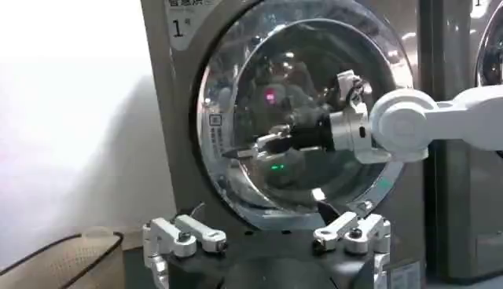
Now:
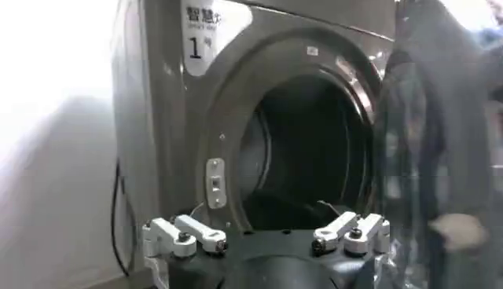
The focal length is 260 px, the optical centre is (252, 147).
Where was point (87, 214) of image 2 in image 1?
[160, 171]
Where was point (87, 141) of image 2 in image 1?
[155, 114]
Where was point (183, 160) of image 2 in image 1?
[179, 118]
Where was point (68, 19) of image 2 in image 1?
[132, 14]
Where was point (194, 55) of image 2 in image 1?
[177, 34]
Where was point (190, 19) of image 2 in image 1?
[171, 5]
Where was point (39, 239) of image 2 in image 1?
[130, 188]
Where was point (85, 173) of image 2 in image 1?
[156, 139]
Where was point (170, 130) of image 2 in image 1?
[167, 96]
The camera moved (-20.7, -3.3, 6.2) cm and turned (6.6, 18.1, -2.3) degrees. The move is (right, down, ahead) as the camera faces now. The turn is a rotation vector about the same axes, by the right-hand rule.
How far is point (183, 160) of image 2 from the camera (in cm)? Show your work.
In image 1: (179, 118)
Lens distortion: small
With the camera's turn undone = (179, 118) rotated by (-6.6, -18.1, 2.3) degrees = (80, 141)
Shift in x = 80 - 183 = -103 px
Pixels from centre = 80 - 252 = -172 px
Depth = (focal length * move right - pixels from centre * move ahead) / shift = (260 * (-20.7) - (-172) * 6.2) / (-103) = (-5382 - (-1066.4)) / (-103) = -4315.6 / (-103) = 41.9 cm
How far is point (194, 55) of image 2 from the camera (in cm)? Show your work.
In image 1: (177, 34)
Lens distortion: small
With the camera's turn undone = (177, 34) rotated by (-6.6, -18.1, 2.3) degrees = (87, 49)
Shift in x = 87 - 194 = -107 px
Pixels from centre = 87 - 252 = -165 px
Depth = (focal length * move right - pixels from centre * move ahead) / shift = (260 * (-20.7) - (-165) * 6.2) / (-107) = (-5382 - (-1023)) / (-107) = -4359 / (-107) = 40.7 cm
